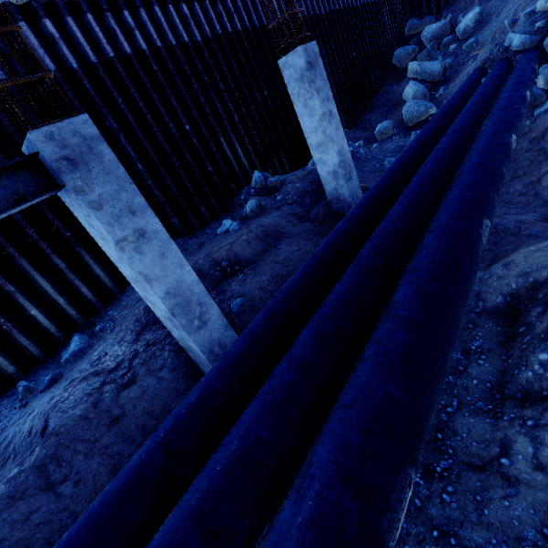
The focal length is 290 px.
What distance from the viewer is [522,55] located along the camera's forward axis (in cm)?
1036

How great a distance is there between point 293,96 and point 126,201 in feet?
15.2

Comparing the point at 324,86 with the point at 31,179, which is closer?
the point at 31,179

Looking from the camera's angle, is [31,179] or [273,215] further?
[273,215]

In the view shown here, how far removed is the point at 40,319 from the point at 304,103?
24.2ft

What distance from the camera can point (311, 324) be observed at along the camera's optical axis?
10.4 feet

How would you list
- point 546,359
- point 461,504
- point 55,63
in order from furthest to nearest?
1. point 55,63
2. point 546,359
3. point 461,504

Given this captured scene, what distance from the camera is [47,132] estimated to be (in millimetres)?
2943

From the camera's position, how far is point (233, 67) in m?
10.0

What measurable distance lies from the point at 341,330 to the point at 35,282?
678cm

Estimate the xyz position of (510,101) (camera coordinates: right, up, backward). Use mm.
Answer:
(5371, 3914, -6619)

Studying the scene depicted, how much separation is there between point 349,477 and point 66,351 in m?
6.52

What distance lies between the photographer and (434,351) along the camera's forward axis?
240 centimetres

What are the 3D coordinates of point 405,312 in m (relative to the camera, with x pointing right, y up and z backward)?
(1.23, -0.36, -2.70)

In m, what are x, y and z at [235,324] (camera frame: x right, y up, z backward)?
(-0.72, -0.95, -5.43)

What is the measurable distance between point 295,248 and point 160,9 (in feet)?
26.0

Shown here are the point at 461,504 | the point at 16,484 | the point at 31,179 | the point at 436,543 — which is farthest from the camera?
the point at 16,484

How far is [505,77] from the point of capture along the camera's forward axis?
9809 millimetres

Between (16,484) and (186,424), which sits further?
(16,484)

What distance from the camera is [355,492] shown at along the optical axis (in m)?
1.73

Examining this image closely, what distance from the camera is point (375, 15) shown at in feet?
56.4

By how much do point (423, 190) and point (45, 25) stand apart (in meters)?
8.62

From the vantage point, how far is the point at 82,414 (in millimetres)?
4631
